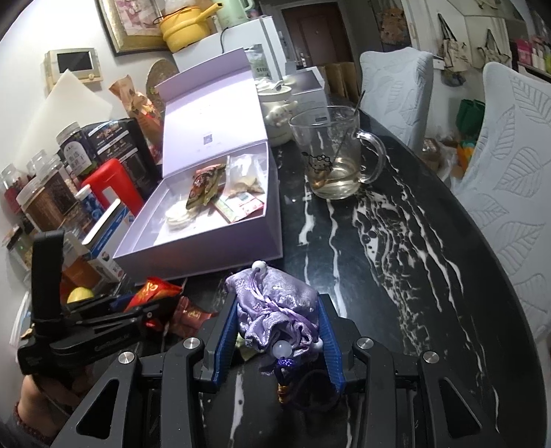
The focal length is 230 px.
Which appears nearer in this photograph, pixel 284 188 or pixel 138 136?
pixel 284 188

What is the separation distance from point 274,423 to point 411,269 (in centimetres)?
18.1

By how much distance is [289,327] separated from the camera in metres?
0.091

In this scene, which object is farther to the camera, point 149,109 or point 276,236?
point 149,109

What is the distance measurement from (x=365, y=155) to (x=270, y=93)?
8.89 inches

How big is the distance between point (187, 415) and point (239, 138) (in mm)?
412

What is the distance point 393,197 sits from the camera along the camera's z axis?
0.270 metres

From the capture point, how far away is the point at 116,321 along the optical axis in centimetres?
14.4

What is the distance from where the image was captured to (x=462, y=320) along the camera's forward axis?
0.129m

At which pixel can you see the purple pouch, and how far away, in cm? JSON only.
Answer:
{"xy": [272, 305], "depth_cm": 10.3}

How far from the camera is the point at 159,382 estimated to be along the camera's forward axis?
0.059 metres

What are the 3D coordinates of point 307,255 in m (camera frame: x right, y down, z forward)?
(0.035, 0.033, 0.240)

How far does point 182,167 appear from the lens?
0.410 m

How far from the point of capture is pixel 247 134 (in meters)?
0.392

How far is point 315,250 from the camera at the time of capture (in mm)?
242

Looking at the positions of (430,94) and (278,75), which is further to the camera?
(278,75)

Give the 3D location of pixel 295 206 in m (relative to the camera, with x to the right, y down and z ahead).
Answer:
(0.028, -0.025, 0.314)

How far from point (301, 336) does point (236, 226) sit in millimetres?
146
